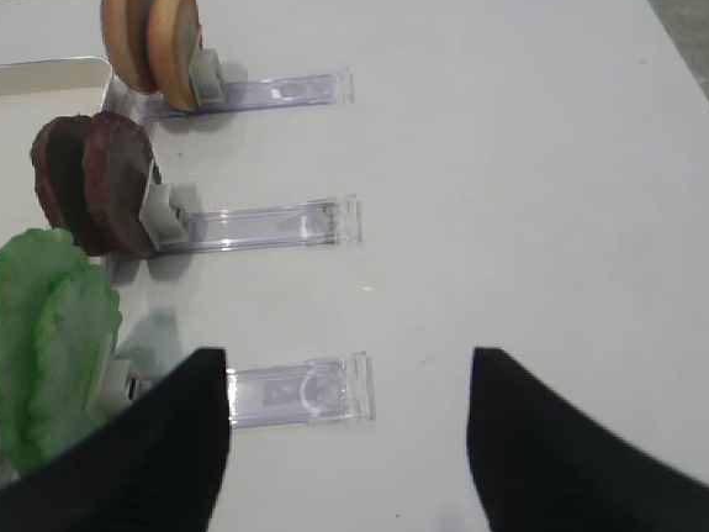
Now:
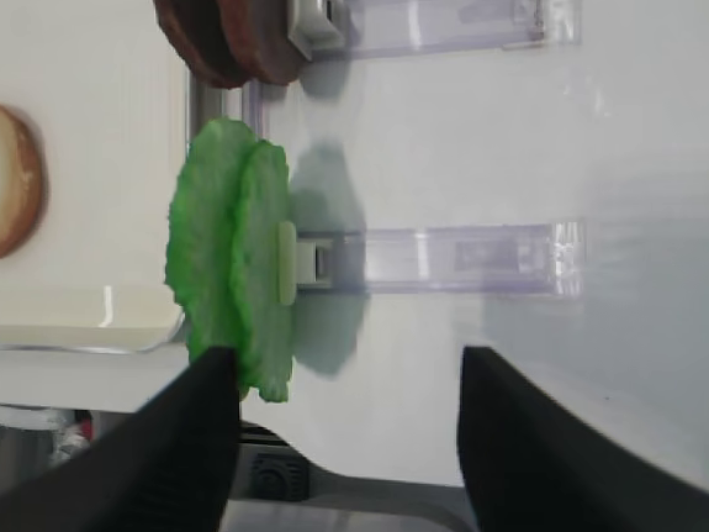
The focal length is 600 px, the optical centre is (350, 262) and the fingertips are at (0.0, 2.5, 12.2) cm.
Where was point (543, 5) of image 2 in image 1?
[334, 219]
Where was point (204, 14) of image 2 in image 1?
[73, 188]
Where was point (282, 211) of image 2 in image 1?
[105, 326]
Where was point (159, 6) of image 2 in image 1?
[38, 174]
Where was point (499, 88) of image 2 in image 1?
[305, 269]
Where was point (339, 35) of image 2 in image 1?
[184, 232]
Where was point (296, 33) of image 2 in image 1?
[146, 218]
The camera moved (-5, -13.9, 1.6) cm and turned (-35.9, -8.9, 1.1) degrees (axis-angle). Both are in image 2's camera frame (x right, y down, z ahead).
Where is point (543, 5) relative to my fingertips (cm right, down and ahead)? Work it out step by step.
Match in image 1: (334, 219)
Lens distortion: small
With the camera's turn undone = (334, 219) rotated by (35.9, 8.9, -1.1) degrees = (435, -246)
Parallax in y = -246 - 5 = -251 px
Pixels from centre = -246 - 262 = -508 px
Depth = (focal length * move down - pixels from centre * move ahead) / parallax = (600 * (-13.9) - (-508) * 1.6) / (-251) = (-8340 - (-812.8)) / (-251) = -7527.2 / (-251) = 30.0 cm
Right of the camera ≈ 9.5 cm
Down from the camera ≈ -12.7 cm
Offset = (right, down, depth) - fingertips = (9.5, -12.7, 30.0) - (0.0, 2.5, 12.2) = (9.5, -15.2, 17.8) cm
Between the fingers? no
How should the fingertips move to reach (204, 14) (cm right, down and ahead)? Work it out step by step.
Match in image 1: (73, 188)
Lens distortion: small
With the camera's turn undone = (73, 188) rotated by (35.9, 8.9, -1.1) degrees = (105, -264)
Parallax in y = -264 - 14 = -278 px
Pixels from centre = -264 - 262 = -526 px
Depth = (focal length * move down - pixels from centre * move ahead) / parallax = (600 * (-13.9) - (-526) * 1.6) / (-278) = (-8340 - (-841.6)) / (-278) = -7498.4 / (-278) = 27.0 cm
Right of the camera = (x - centre x) * depth / focal length = (204 - 350) * 27.0 / 600 = -6.6 cm
Down from the camera = (y - centre y) * depth / focal length = (14 - 262) * 27.0 / 600 = -11.2 cm
Offset = (right, down, depth) - fingertips = (-6.6, -11.2, 27.0) - (0.0, 2.5, 12.2) = (-6.6, -13.7, 14.8) cm
Between the fingers? no
